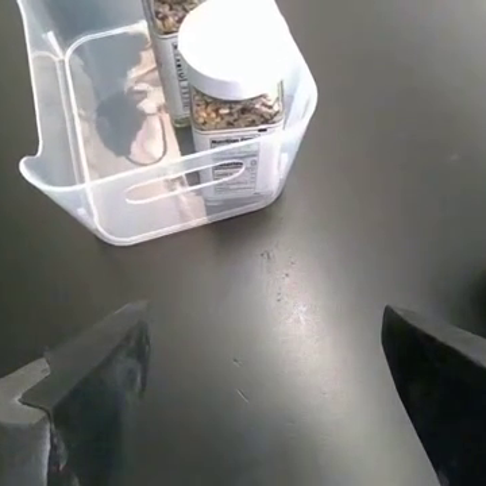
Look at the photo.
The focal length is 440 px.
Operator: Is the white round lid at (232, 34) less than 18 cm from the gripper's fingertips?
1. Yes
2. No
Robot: 1.
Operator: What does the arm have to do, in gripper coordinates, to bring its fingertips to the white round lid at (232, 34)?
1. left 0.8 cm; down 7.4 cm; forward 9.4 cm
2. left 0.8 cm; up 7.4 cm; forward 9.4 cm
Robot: 2.
